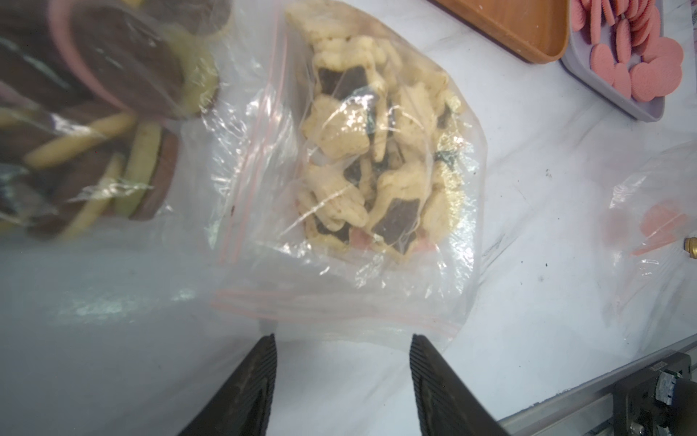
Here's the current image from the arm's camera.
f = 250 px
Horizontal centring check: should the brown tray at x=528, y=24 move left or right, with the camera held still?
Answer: left
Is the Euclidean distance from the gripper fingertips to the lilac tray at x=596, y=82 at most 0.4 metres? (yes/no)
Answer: yes
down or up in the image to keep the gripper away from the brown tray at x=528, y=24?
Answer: down
